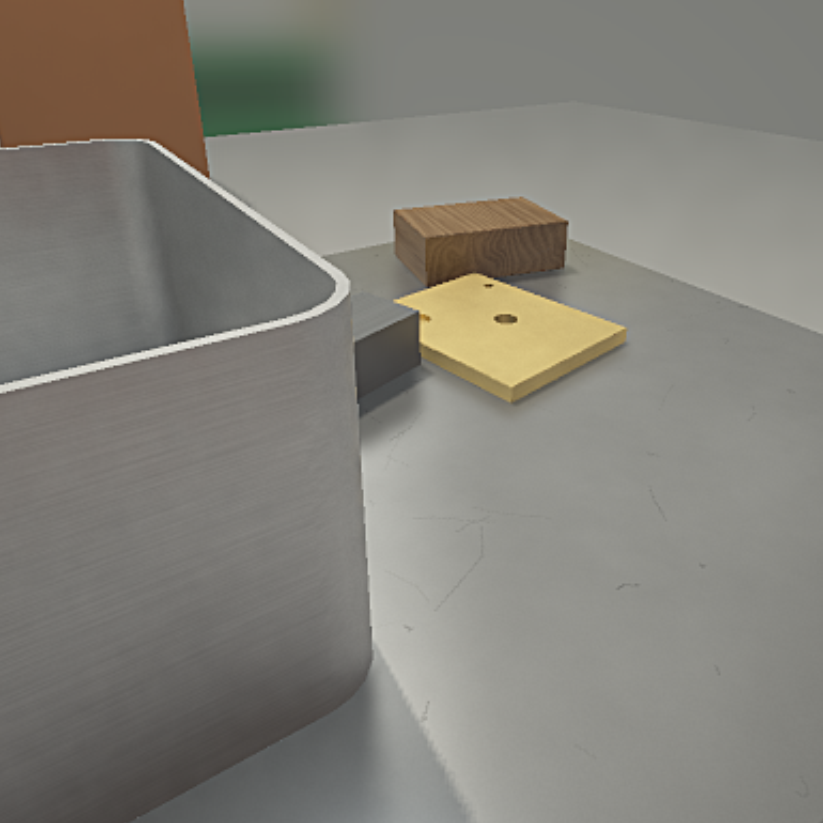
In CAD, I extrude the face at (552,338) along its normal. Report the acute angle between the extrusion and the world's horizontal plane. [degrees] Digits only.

90

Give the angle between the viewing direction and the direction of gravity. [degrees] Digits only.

58

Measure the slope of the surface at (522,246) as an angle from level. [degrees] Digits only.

90

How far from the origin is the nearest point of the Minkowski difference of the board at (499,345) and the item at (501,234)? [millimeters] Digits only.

6

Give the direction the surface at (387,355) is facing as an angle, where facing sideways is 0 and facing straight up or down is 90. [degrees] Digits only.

0

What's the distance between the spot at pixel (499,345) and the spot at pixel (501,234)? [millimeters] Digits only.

133

